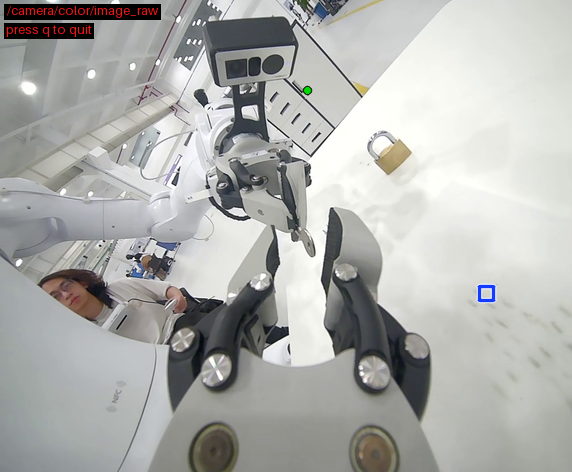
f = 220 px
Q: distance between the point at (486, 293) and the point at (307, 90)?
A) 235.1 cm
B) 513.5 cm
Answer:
A
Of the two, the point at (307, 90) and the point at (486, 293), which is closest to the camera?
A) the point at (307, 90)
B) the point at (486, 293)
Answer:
B
